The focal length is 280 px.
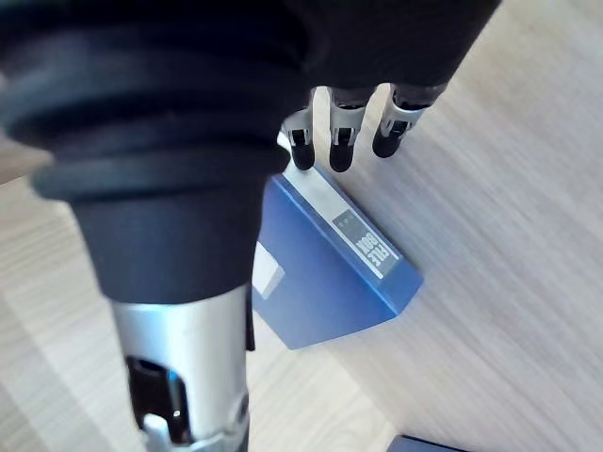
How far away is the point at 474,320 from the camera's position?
193mm

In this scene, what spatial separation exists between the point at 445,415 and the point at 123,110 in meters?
0.36

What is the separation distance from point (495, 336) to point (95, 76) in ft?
0.78

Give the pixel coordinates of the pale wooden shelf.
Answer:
(490,217)

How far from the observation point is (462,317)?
0.20 metres

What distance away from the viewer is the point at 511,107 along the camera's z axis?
0.12 meters

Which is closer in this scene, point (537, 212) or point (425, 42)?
point (425, 42)

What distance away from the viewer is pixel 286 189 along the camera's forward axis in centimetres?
17.1

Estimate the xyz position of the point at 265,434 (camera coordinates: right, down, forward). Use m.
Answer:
(-0.033, 0.230, 0.328)

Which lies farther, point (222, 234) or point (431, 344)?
point (431, 344)

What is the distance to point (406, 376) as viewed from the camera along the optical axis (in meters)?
0.30

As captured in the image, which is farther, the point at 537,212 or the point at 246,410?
the point at 537,212

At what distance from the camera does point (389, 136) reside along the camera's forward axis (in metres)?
0.13

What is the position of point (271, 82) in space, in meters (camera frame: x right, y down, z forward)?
(-0.004, -0.027, 0.048)

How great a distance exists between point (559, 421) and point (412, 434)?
214mm

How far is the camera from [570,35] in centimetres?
9.7

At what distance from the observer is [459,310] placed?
0.20m

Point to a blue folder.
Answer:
[329, 273]

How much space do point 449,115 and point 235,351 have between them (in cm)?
13.7
